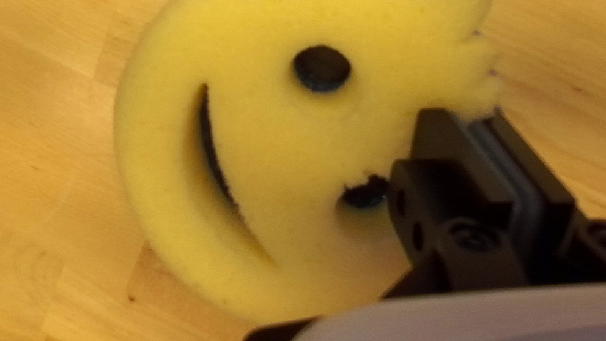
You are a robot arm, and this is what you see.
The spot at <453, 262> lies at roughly 113 millimetres from the camera.
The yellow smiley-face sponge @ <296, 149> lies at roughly 166 millimetres from the camera.
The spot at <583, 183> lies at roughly 199 millimetres from the camera.
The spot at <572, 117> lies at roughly 193 millimetres from the camera.
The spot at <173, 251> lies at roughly 179 millimetres from the camera.
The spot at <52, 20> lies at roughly 199 millimetres from the camera.
